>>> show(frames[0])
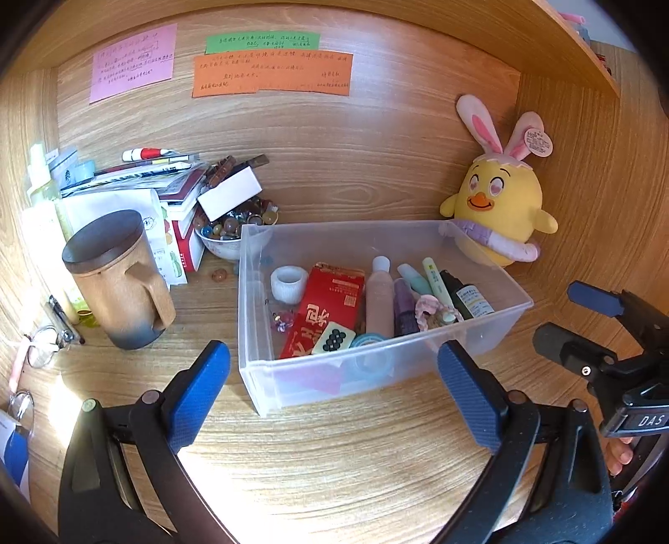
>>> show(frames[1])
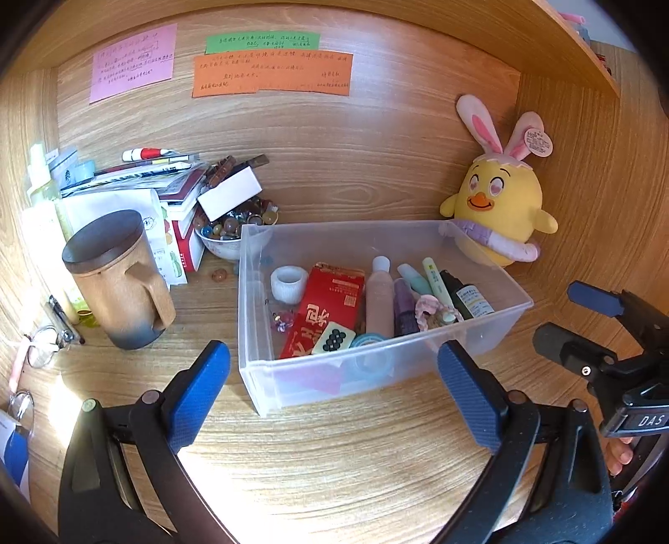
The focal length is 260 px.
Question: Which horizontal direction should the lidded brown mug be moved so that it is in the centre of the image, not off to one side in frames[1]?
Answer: right

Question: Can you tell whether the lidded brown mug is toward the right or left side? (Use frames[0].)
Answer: left

